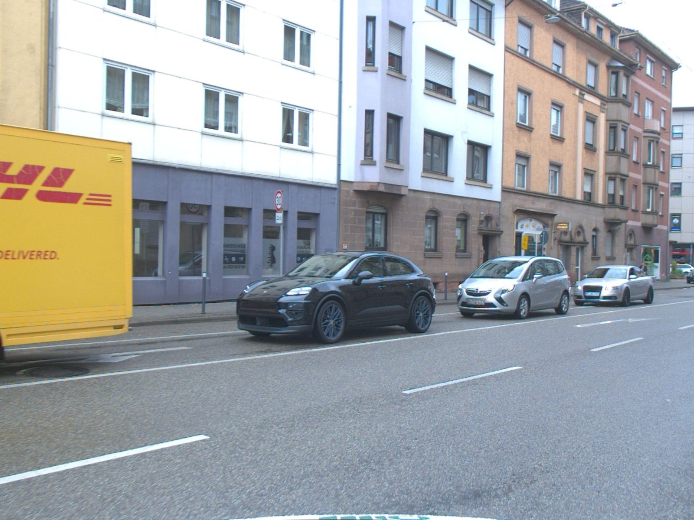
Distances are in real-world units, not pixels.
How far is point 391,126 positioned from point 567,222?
18.9 metres

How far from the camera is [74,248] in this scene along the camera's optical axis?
341 inches

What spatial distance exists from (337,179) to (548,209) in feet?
59.6

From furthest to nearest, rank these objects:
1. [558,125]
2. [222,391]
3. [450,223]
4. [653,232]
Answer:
[653,232] → [558,125] → [450,223] → [222,391]

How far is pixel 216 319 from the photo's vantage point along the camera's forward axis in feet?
58.3

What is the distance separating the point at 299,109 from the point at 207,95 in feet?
12.6

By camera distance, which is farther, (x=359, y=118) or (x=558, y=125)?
(x=558, y=125)

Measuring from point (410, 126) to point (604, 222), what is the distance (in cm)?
2312

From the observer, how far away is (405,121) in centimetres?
2695

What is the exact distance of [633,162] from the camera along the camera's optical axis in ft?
163

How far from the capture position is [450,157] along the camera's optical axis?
102 feet

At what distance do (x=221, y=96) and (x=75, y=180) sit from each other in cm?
1268

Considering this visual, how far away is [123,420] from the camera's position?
642 cm

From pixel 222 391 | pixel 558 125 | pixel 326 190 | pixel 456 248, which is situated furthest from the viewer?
pixel 558 125

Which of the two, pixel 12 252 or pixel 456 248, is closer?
pixel 12 252

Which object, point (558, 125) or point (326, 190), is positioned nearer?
point (326, 190)

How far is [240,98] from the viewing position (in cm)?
2141

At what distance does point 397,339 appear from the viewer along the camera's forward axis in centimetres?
1330

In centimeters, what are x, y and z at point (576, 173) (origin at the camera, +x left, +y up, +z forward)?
(-1367, 491, 4183)

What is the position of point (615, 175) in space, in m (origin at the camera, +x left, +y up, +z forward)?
(-17.33, 5.21, 45.42)

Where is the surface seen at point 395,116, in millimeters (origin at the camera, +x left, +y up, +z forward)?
(-1854, 5177, 26580)

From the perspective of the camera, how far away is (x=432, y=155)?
3013cm

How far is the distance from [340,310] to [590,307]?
44.6ft
